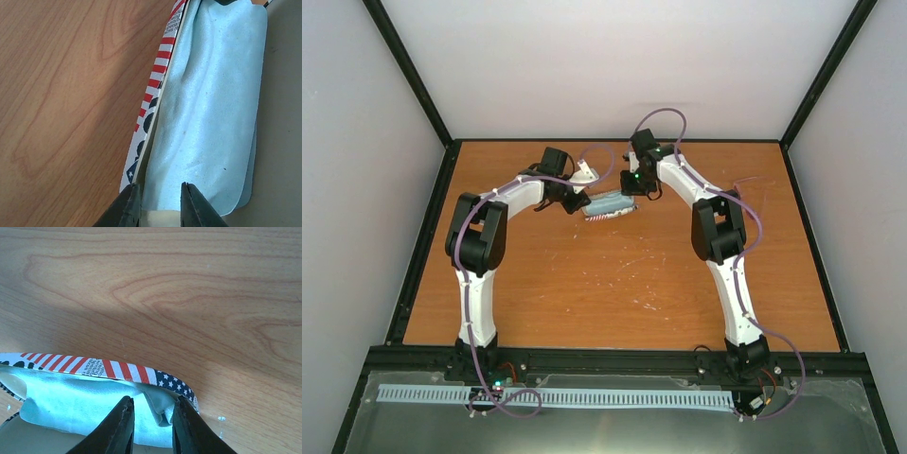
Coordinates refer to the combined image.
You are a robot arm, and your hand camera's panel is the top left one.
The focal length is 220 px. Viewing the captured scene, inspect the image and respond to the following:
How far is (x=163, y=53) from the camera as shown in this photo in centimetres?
11.0

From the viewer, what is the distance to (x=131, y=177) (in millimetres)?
92

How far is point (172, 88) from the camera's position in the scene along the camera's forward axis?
0.366ft

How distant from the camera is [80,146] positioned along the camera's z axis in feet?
0.478

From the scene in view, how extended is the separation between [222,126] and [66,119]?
10.1 cm

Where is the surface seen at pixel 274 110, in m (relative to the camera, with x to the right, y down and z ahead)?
(0.071, -0.001, 0.125)

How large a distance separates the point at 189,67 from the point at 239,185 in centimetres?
6.9

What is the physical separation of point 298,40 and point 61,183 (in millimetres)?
166

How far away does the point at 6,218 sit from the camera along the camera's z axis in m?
0.137

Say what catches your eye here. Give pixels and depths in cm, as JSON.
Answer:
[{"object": "light blue cloth", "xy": [210, 105], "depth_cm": 12.2}]

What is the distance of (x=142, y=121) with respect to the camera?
101 mm

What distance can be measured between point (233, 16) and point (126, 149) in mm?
108

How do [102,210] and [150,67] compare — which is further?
[150,67]

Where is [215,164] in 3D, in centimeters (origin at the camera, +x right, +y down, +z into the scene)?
(3.4, 2.7, 11.8)

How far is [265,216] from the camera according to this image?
0.355ft

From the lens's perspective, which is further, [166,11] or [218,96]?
[166,11]

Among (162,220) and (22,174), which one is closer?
(162,220)

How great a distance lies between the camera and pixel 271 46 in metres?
0.136
